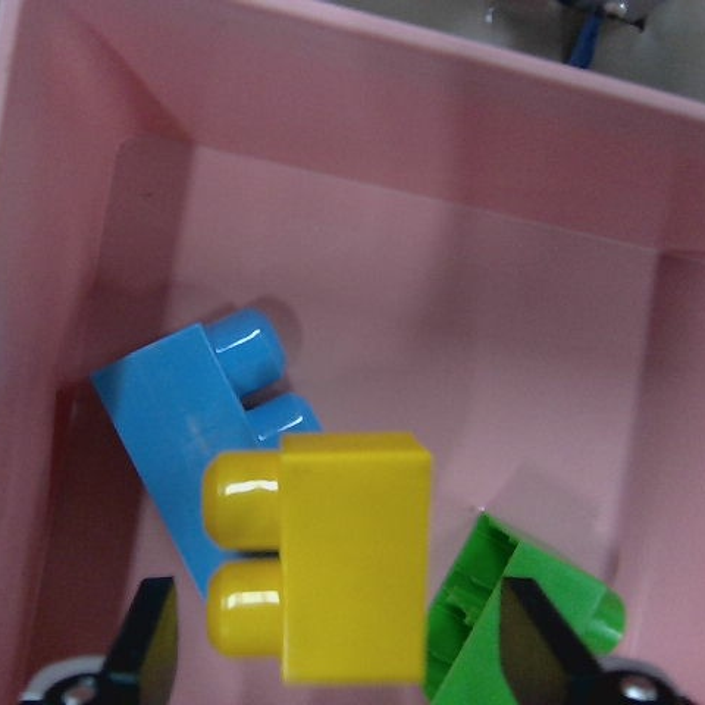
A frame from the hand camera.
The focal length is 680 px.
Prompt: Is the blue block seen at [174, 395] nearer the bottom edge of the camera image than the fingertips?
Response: no

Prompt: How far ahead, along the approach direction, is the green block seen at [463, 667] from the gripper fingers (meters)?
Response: 0.068

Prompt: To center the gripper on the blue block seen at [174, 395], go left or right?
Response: left

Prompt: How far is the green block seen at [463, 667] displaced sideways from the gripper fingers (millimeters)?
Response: right: 46

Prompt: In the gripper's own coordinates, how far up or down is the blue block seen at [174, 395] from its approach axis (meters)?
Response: up: 0.039

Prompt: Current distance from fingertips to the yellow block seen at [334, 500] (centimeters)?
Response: 2.5

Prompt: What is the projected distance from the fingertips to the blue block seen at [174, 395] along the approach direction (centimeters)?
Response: 5.8

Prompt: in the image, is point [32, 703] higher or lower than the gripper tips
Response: lower

